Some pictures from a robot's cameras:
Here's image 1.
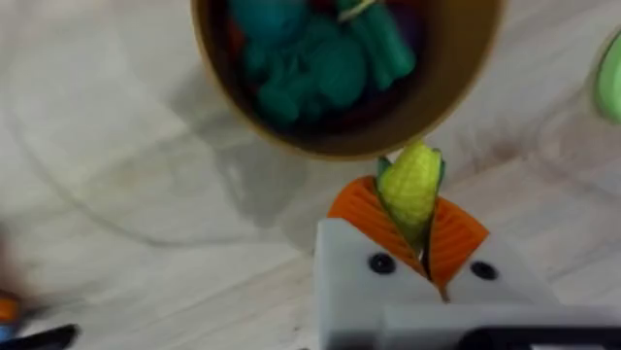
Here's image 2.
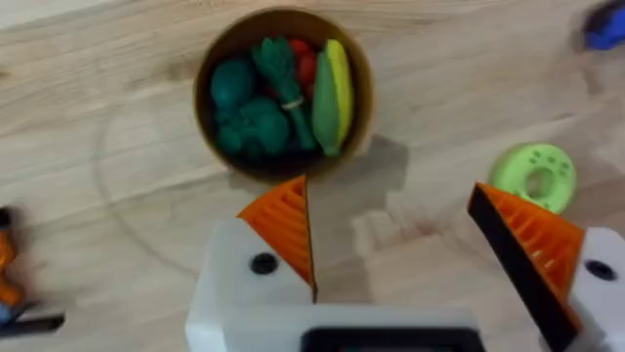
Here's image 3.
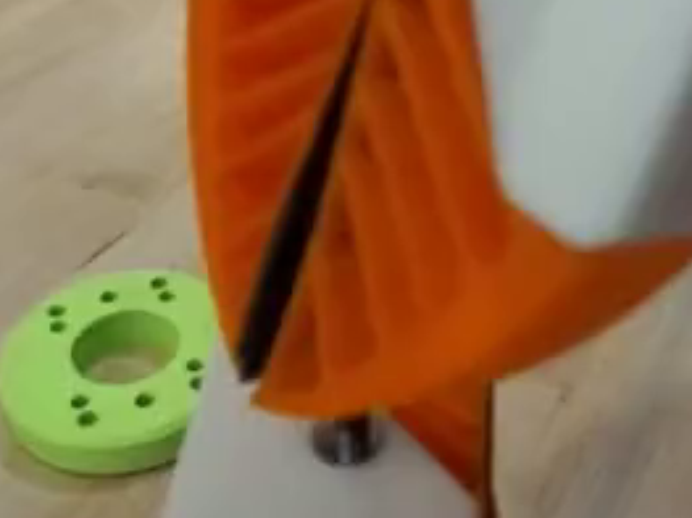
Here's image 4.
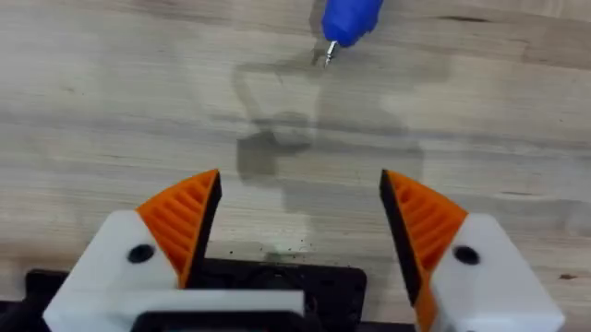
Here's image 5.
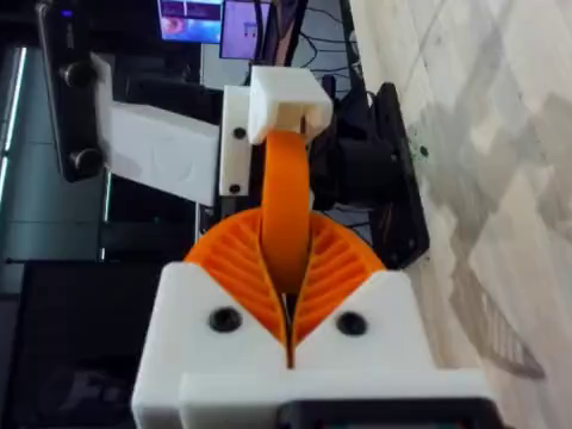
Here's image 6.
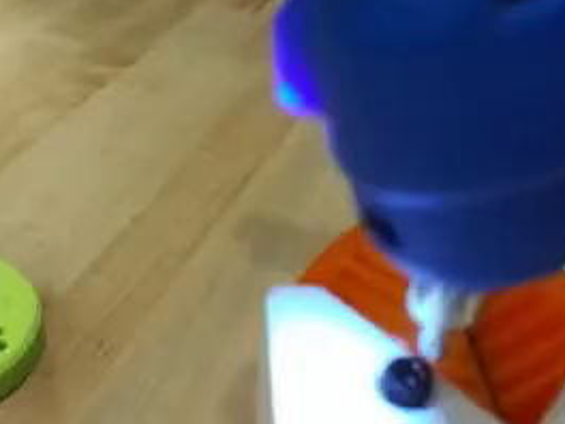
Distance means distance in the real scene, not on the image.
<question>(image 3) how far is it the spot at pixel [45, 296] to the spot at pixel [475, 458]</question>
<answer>distance from the spot at pixel [45, 296] to the spot at pixel [475, 458] is roughly 29.4 cm</answer>
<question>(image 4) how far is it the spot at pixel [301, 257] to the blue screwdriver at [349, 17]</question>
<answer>Measured point to point, the spot at pixel [301, 257] and the blue screwdriver at [349, 17] are 25.8 cm apart.</answer>
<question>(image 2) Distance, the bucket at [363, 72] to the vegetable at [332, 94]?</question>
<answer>Straight-line distance, the bucket at [363, 72] to the vegetable at [332, 94]: 3.5 cm.</answer>
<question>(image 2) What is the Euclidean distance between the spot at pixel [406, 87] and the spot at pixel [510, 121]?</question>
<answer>The distance separating the spot at pixel [406, 87] and the spot at pixel [510, 121] is roughly 12.8 cm.</answer>
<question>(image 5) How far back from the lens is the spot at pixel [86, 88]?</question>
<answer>Along the camera's viewing axis, the spot at pixel [86, 88] is 29.6 cm out.</answer>
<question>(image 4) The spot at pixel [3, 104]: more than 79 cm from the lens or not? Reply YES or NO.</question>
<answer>NO.</answer>
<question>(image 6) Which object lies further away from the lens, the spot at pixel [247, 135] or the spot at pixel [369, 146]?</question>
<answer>Between the spot at pixel [247, 135] and the spot at pixel [369, 146], the greater distance from the camera belongs to the spot at pixel [247, 135].</answer>
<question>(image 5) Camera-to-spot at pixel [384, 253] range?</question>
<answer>The photo places the spot at pixel [384, 253] at a depth of 46.7 cm.</answer>
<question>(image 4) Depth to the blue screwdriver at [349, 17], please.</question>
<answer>From the lens, the blue screwdriver at [349, 17] is about 28.7 cm away.</answer>
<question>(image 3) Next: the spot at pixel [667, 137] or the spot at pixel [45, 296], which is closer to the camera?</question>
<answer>Of the spot at pixel [667, 137] and the spot at pixel [45, 296], the shallower in depth is the spot at pixel [667, 137].</answer>
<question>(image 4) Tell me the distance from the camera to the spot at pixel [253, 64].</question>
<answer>The spot at pixel [253, 64] lies at roughly 33.1 cm from the camera.</answer>
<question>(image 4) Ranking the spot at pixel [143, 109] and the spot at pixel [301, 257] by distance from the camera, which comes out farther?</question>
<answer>Comparing the spot at pixel [301, 257] and the spot at pixel [143, 109], the more distant object is the spot at pixel [301, 257].</answer>
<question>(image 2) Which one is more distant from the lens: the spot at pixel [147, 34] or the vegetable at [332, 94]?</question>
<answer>Checking the spot at pixel [147, 34] against the vegetable at [332, 94], the farther from the camera turns out to be the spot at pixel [147, 34].</answer>
